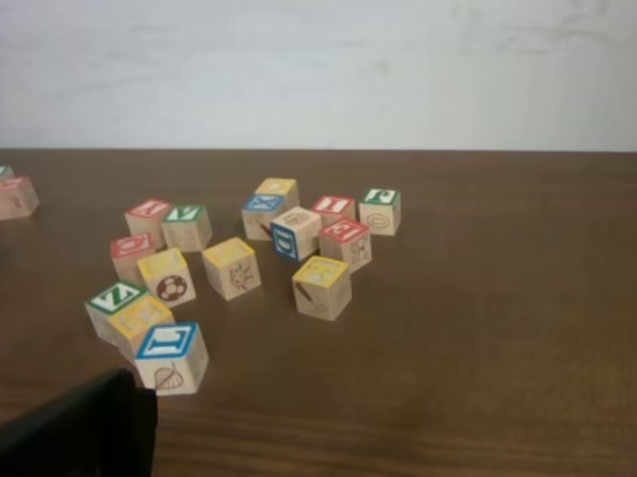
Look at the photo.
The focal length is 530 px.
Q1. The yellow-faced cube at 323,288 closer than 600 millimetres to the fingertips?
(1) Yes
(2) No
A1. 1

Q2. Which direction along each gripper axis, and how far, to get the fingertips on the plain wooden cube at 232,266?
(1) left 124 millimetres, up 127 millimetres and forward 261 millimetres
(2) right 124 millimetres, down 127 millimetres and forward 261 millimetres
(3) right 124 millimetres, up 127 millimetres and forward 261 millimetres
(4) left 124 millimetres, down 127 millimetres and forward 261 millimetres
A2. 4

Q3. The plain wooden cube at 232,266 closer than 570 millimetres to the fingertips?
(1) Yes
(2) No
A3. 1

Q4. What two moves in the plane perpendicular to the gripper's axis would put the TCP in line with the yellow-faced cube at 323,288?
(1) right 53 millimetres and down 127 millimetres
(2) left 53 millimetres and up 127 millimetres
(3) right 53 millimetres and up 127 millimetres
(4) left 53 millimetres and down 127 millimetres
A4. 4

